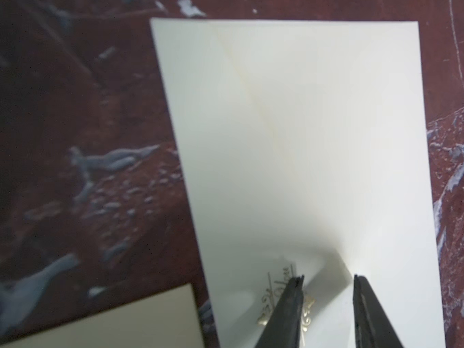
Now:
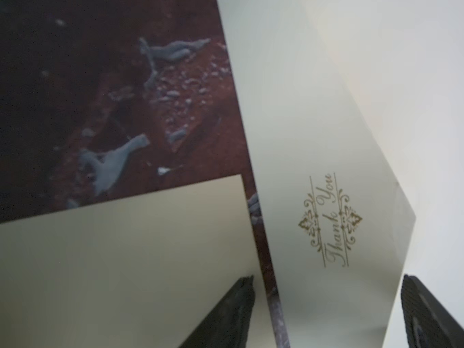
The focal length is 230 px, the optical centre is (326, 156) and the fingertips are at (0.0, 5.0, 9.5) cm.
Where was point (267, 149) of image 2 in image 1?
[217, 252]
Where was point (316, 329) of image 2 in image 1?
out of view
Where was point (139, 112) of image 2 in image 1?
[66, 230]
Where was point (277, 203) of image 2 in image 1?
[232, 304]
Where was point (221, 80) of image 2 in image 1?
[171, 186]
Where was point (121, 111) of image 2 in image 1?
[42, 231]
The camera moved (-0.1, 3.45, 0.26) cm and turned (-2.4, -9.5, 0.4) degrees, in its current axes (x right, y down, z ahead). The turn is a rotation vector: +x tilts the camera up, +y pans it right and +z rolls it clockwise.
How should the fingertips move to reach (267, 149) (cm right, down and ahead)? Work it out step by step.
Same point in image 1: (217, 252)
Lens distortion: small
With the camera's turn undone = (217, 252) rotated by (2.4, 9.5, -0.4) degrees = (263, 236)
Shift in y = 236 − 149 = 87 px
Pixels from centre = 236 − 156 = 80 px
Depth = (focal length × move down − pixels from centre × move ahead) / shift = (230 × 3.45 − 80 × 0.26) / 87 = (793.5 − 20.8) / 87 = 772.7 / 87 = 8.9 cm
Right of the camera = (x − centre x) × depth / focal length = (267 − 326) × 8.9 / 230 = -2.3 cm
Down from the camera = (y − centre y) × depth / focal length = (149 − 156) × 8.9 / 230 = -0.3 cm
From the fingertips = (right, down, depth) − fingertips = (-2.3, -0.3, 8.9) − (0.0, 5.0, 9.5) = (-2.3, -5.3, -0.6) cm
Between the fingers? no
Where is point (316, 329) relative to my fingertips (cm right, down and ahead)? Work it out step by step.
Same point in image 1: out of view, so can't triangulate
Estimated depth ≈ 10.4 cm
Right of the camera ≈ -0.4 cm
Down from the camera ≈ 7.3 cm
From the fingertips = (right, down, depth) − fingertips = (-0.4, 7.3, 10.4) − (0.0, 5.0, 9.5) = (-0.4, 2.3, 0.9) cm
Between the fingers? no
